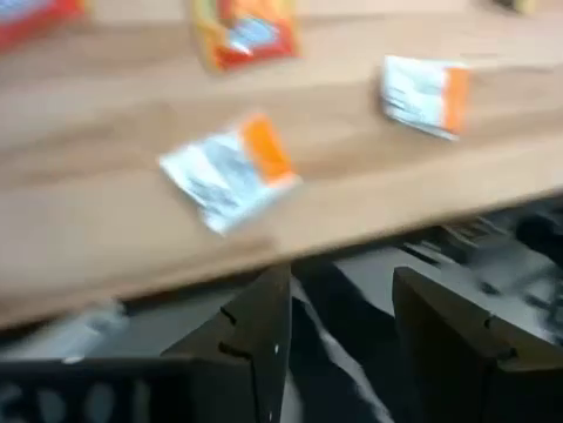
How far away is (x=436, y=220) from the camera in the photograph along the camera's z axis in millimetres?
385

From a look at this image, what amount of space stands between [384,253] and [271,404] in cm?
30.9

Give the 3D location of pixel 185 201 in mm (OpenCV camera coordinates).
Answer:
(-73, -8, 301)

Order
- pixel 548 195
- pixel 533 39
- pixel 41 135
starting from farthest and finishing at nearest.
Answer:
pixel 548 195 > pixel 533 39 > pixel 41 135

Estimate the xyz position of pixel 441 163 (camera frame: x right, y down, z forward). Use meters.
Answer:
(0.155, -0.046, 0.356)

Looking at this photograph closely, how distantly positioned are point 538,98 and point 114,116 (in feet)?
1.248

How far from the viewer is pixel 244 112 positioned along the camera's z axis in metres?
0.283

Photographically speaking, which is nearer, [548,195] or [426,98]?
[426,98]

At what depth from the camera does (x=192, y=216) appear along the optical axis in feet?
1.013

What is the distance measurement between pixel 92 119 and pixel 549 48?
1.281 ft

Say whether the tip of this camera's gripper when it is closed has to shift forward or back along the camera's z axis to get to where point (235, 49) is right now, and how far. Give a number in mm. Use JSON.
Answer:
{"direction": "forward", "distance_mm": 154}

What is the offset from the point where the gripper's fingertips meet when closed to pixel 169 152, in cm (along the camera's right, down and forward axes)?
(-9.9, -6.3, 17.3)

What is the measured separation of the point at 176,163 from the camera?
28.6 cm

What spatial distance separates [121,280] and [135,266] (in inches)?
0.64

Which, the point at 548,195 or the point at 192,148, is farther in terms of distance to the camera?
the point at 548,195

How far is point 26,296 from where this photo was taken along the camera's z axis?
11.74 inches

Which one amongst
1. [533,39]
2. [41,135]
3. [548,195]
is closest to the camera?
[41,135]

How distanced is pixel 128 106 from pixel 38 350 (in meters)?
0.178

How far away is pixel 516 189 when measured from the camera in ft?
1.319

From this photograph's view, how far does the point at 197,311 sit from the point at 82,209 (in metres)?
0.129

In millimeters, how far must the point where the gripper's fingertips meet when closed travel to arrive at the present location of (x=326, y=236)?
247

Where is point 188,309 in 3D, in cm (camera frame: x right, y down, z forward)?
(-8.2, 8.7, 34.2)

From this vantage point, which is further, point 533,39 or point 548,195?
point 548,195

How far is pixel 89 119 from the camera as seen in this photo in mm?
258

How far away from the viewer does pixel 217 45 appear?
0.258m

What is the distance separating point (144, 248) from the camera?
309mm

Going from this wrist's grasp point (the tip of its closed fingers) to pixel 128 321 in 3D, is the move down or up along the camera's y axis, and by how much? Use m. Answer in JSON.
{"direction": "down", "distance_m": 0.072}
